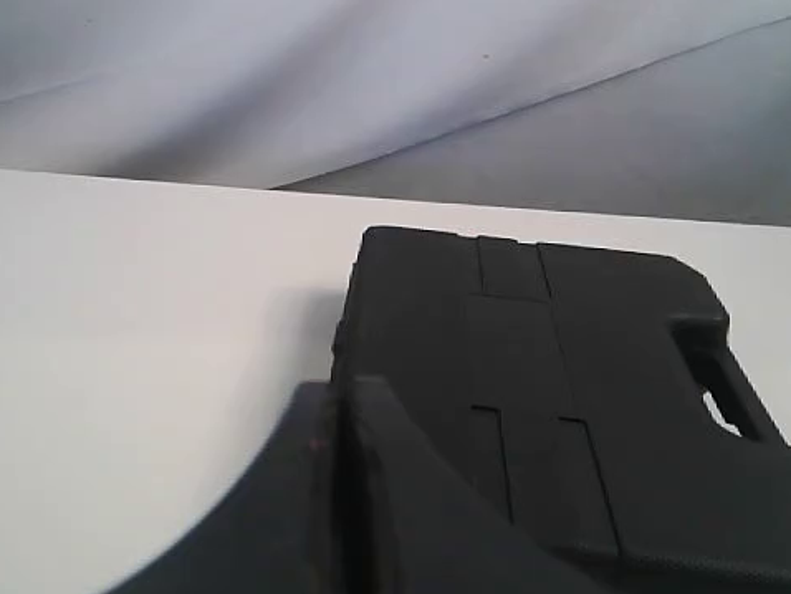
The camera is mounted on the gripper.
How much do the fingers need to go left or right to get in line with the black carrying case seen at (584,424)? No need to be exact. Spell it out.
=> right by eleven centimetres
Along the viewing direction, how far away is the black carrying case seen at (584,424)? No need to be exact. Spell it out.
=> thirty-six centimetres
